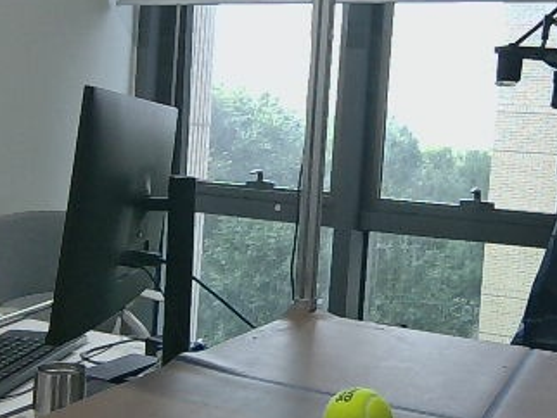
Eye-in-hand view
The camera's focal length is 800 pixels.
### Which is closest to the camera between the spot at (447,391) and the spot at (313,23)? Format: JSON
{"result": "spot at (447,391)"}

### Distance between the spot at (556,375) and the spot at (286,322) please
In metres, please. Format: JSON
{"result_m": 0.44}

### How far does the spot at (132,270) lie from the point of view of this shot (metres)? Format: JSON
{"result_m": 1.24}

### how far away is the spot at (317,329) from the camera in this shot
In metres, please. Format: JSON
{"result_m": 1.29}

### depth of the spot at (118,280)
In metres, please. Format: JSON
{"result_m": 1.18}

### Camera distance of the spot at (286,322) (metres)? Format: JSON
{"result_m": 1.33}

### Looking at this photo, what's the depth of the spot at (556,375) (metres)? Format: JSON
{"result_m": 1.10}

